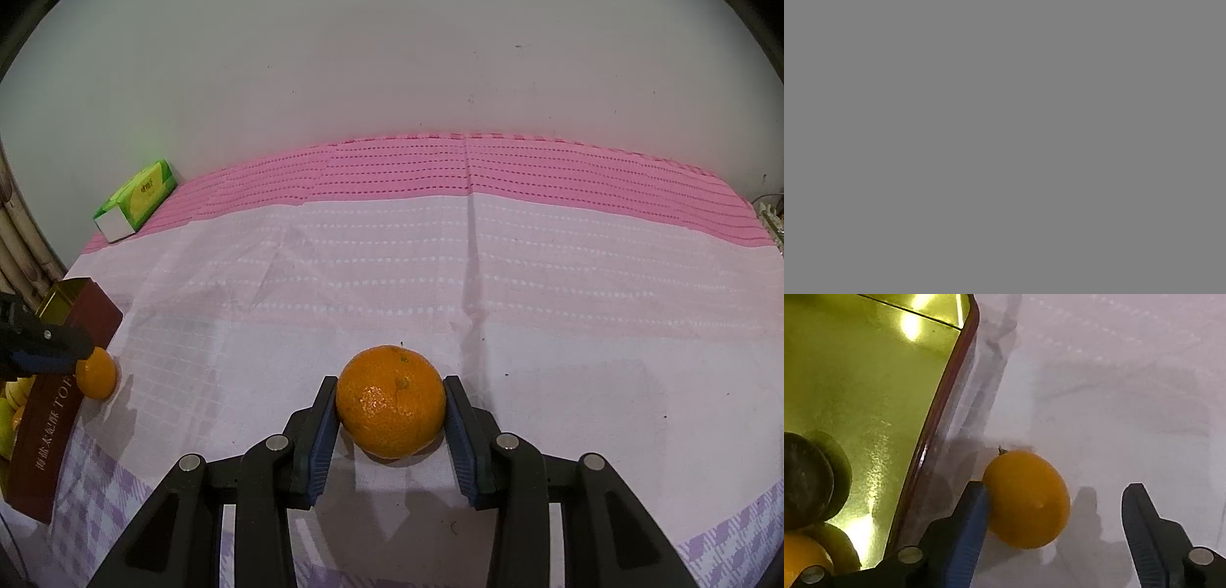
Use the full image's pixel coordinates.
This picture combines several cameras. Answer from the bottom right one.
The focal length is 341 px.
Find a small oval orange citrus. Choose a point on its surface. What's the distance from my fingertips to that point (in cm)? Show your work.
Where the fingertips would meet: pixel (1053, 489), depth ≈ 13.1 cm
Small oval orange citrus: pixel (1026, 499), depth ≈ 12.1 cm
Ahead = object depth - fingertip depth = 12.1 - 13.1 = -1.0 cm
Right of the fingertips ≈ -1.0 cm
Down from the fingertips ≈ 0.1 cm
Distance = √(ahead² + right² + down²) = √((-1.0)² + (-1.0)² + 0.1²) = 1.4 cm
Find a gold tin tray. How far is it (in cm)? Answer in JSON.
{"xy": [842, 338], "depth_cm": 14.7}
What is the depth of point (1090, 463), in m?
0.163
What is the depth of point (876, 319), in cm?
15.4
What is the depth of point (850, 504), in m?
0.132
